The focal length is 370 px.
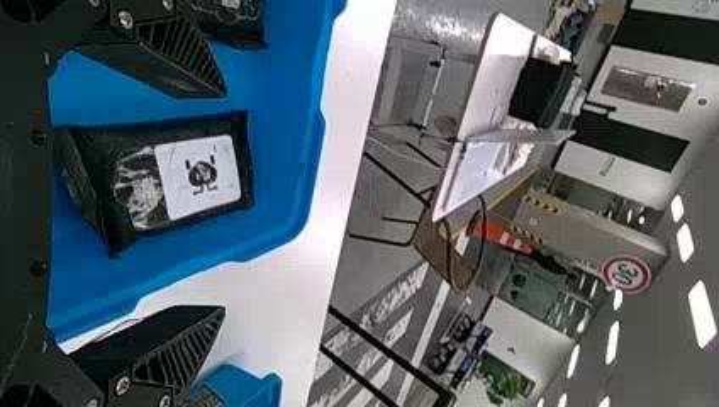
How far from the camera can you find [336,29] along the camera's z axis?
387 millimetres

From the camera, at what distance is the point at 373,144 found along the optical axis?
2.085 m

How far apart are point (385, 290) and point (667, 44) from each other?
8.654 m

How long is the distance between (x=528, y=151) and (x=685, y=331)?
453.7 cm

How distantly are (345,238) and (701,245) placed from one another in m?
6.128

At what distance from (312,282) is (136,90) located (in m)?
0.394

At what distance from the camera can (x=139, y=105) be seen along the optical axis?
0.260 m

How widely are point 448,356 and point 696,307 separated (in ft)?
15.507

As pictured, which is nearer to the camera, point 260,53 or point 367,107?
point 260,53

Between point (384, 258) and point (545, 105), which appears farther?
point (384, 258)

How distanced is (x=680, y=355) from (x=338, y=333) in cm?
433.9

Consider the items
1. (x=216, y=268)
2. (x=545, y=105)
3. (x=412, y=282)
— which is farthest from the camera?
(x=412, y=282)

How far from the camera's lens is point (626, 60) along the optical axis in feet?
26.698

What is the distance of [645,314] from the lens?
616.5cm

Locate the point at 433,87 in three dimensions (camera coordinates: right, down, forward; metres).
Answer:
(0.433, -0.680, 2.164)

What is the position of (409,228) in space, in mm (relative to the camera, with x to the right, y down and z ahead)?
(423, 222, 3141)

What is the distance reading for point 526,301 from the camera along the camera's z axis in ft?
33.763

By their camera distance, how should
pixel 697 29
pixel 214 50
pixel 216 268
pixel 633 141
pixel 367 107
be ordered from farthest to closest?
pixel 633 141 > pixel 697 29 > pixel 367 107 > pixel 216 268 > pixel 214 50

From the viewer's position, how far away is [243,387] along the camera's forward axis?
0.435 meters

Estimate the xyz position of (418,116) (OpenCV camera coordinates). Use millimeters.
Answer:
(367, -545, 2320)

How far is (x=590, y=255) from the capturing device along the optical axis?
7.345m

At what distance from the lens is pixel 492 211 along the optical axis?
249.74 inches

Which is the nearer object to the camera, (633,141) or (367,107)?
(367,107)
